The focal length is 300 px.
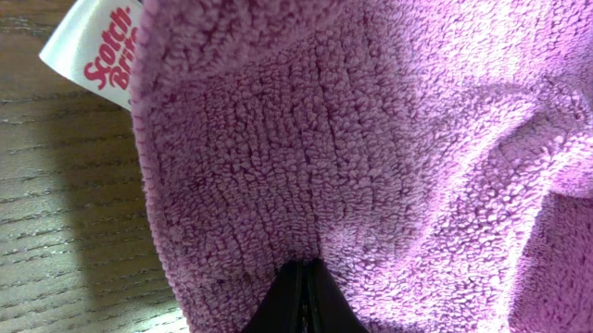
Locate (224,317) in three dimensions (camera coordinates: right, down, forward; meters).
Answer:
(-0.021, 0.043, 0.086)

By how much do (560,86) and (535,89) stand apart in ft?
0.036

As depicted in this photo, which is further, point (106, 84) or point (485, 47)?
point (485, 47)

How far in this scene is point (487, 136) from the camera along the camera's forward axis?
0.099 m

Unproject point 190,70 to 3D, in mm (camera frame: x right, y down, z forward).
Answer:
(-24, -21, 66)

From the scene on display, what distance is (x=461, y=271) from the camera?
11.0 centimetres

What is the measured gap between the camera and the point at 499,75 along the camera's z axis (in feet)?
0.312

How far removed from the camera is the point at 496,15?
86 mm

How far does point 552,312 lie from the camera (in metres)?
0.128

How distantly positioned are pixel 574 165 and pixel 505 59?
0.160ft

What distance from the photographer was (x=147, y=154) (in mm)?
67

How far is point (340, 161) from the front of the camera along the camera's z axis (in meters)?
0.085

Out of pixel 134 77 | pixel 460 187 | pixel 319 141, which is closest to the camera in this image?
pixel 134 77

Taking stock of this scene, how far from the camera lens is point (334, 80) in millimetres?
78

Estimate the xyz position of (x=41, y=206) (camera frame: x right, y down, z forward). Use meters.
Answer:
(-0.058, 0.009, 0.066)

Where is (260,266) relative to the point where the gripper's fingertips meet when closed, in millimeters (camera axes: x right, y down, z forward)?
(-10, -5, -8)

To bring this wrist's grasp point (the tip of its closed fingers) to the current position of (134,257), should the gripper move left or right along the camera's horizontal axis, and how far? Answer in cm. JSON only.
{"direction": "left", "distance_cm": 4.2}

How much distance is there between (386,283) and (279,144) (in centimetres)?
6.3

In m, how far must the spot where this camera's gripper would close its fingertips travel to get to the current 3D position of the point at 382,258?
0.029

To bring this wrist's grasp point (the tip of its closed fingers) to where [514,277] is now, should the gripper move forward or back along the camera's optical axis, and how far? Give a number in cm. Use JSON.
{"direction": "forward", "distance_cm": 2.5}

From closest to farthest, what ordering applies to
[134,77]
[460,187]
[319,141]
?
[134,77]
[319,141]
[460,187]

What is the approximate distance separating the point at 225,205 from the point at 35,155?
0.042m

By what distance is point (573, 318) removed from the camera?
0.125 metres

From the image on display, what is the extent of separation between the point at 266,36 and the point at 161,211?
0.161 ft

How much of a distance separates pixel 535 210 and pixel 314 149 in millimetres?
89

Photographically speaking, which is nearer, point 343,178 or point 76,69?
point 76,69

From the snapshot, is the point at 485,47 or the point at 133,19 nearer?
the point at 133,19
